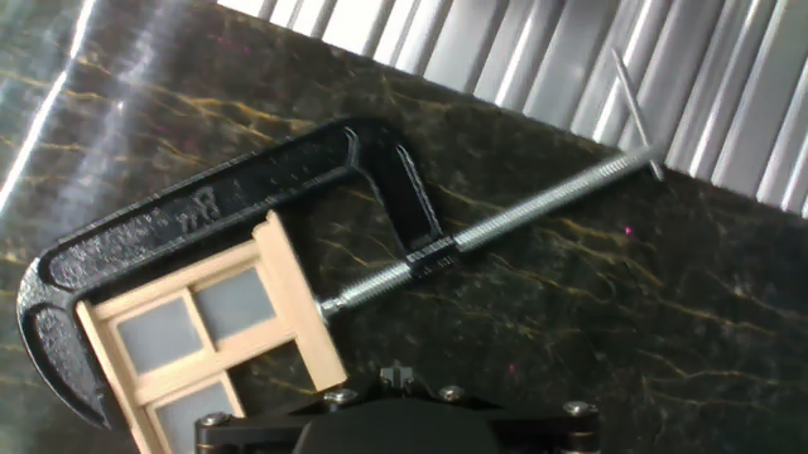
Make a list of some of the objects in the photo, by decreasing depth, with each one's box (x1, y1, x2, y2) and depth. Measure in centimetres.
corrugated metal sheet: [220, 0, 808, 216]; 44.5 cm
wooden frame: [77, 212, 347, 454]; 39.8 cm
black metal c-clamp: [18, 119, 443, 428]; 39.5 cm

